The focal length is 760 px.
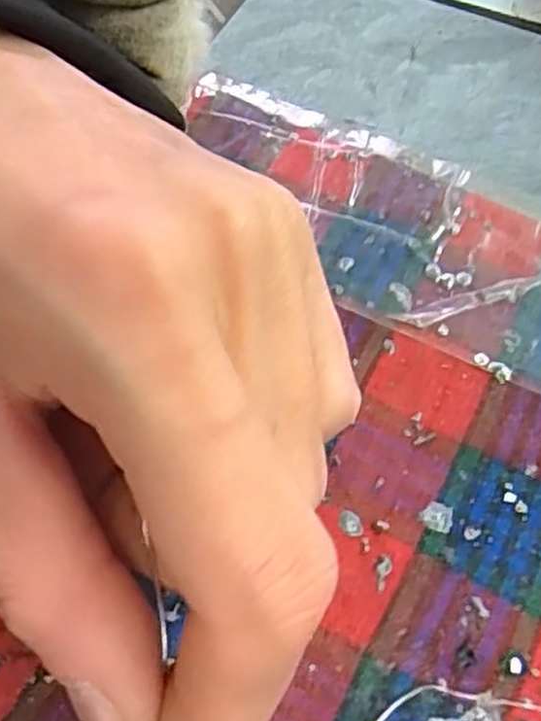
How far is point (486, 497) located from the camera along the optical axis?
15.7cm

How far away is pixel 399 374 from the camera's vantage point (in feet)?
0.558

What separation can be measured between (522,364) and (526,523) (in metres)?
0.035

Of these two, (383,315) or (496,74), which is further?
(496,74)

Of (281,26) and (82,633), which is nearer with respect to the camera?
(82,633)

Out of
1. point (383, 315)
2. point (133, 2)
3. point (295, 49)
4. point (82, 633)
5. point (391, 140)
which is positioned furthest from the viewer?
point (295, 49)

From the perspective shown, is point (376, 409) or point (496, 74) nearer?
point (376, 409)

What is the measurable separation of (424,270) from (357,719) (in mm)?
96

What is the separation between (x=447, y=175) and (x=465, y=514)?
0.290 feet

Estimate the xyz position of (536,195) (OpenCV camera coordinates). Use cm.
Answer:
(7.0, -4.3, 19.4)

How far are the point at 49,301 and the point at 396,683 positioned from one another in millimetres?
99

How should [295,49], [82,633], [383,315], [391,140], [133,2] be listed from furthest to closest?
[295,49]
[391,140]
[383,315]
[133,2]
[82,633]

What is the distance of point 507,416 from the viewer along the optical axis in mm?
164

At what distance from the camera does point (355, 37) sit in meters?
0.225

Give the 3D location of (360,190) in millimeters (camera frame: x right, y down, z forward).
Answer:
(24, -44, 193)

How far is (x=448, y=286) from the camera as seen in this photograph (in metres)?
0.180

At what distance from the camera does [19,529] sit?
10.6cm

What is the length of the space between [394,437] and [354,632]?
0.039 meters

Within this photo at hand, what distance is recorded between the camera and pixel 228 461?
0.288 ft

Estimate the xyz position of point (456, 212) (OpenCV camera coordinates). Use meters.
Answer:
(0.047, -0.038, 0.188)

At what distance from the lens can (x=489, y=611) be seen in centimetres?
14.8

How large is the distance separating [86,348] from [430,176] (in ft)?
0.447

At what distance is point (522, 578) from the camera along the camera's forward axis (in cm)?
15.1
